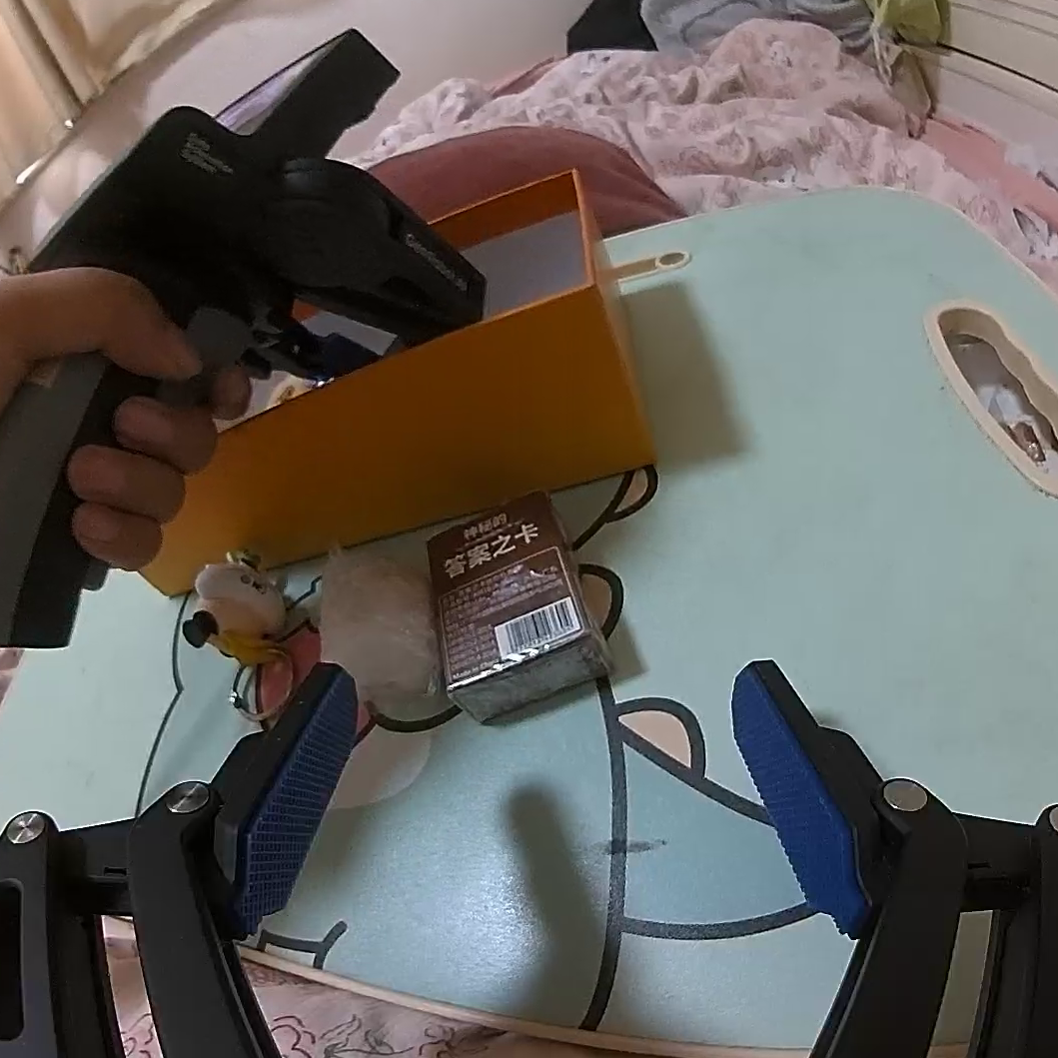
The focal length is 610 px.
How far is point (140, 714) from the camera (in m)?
0.208
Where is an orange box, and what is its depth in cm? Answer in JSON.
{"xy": [525, 400], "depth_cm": 17.5}
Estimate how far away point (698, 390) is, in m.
0.211
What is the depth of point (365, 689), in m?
0.156
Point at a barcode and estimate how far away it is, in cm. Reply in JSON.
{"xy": [546, 624], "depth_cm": 14.6}
